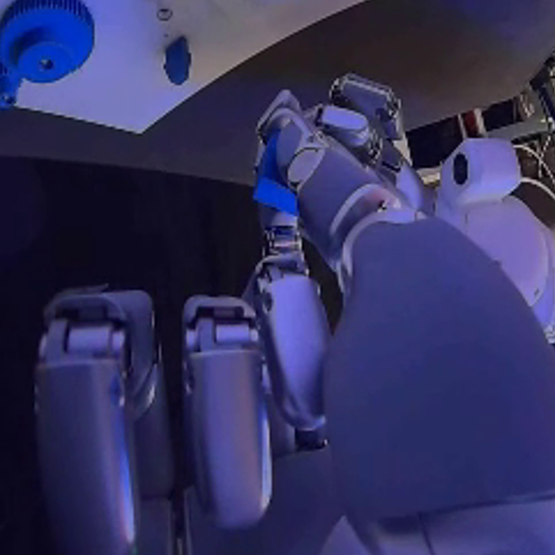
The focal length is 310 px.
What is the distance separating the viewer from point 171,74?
20.6cm

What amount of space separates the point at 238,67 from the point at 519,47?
14.06 inches

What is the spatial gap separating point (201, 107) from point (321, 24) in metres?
0.148

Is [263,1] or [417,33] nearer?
[263,1]

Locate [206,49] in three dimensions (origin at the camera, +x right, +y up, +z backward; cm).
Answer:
(-6.3, 14.4, -22.2)

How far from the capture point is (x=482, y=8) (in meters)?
0.208

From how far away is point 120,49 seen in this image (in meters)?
0.190

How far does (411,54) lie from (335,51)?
9.6cm

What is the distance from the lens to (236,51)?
0.772 ft

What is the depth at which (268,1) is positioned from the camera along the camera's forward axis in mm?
179

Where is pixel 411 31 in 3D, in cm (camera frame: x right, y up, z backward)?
(12.3, 19.7, -24.6)

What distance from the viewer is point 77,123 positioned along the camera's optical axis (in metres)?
0.259

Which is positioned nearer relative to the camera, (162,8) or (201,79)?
(162,8)

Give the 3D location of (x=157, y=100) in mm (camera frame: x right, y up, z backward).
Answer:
(-119, 132, -271)

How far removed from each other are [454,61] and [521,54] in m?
0.111

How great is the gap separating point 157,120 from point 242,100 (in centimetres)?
9.5

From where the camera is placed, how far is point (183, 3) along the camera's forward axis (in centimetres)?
16.9

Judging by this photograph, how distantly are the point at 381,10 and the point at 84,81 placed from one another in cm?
24.7

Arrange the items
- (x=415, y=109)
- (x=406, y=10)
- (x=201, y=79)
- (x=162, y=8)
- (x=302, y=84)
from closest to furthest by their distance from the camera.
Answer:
1. (x=162, y=8)
2. (x=406, y=10)
3. (x=201, y=79)
4. (x=302, y=84)
5. (x=415, y=109)

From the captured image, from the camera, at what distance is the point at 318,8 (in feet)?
0.658

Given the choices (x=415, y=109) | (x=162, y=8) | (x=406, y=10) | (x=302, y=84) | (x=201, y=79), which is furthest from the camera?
(x=415, y=109)

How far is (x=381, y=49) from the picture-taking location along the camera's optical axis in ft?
0.900
